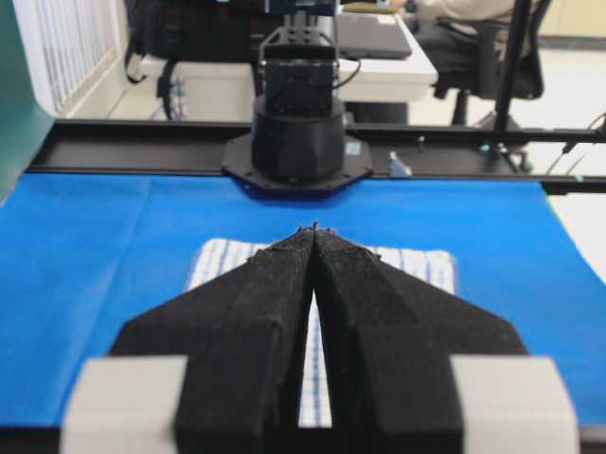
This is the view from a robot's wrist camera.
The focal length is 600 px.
Query: I'm trying to tell which is farther from the camera, the spot at pixel x=569, y=245 or the spot at pixel x=156, y=25.
Result: the spot at pixel x=156, y=25
Query: How much distance separates the camera from the spot at pixel x=291, y=227? A rough figure will do.
Result: 716 mm
Query: I want to know how far the spot at pixel x=547, y=309 is from the camera. A rough figure will do.
Result: 594 mm
Query: Say which is more distant from the camera: the spot at pixel x=221, y=99 or the spot at pixel x=90, y=195.
Result: the spot at pixel x=221, y=99
Query: I need to know: is the spot at pixel x=583, y=179 over 1900 mm from the camera? Reply YES or NO.
Result: NO
